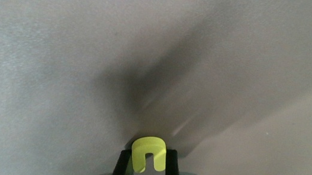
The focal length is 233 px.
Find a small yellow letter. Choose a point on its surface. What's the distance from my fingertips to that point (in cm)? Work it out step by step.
Where the fingertips would meet: at (149, 161), depth ~ 16.4 cm
Small yellow letter: at (149, 142), depth ~ 15.1 cm
Forward = object depth - fingertip depth = 15.1 - 16.4 = -1.3 cm
Right of the fingertips ~ 0.1 cm
Down from the fingertips ~ -1.7 cm
Distance = sqrt(forward**2 + right**2 + down**2) = sqrt((-1.3)**2 + 0.1**2 + (-1.7)**2) = 2.1 cm
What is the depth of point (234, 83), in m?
0.144
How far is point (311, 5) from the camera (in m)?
0.127
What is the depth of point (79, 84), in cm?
13.3
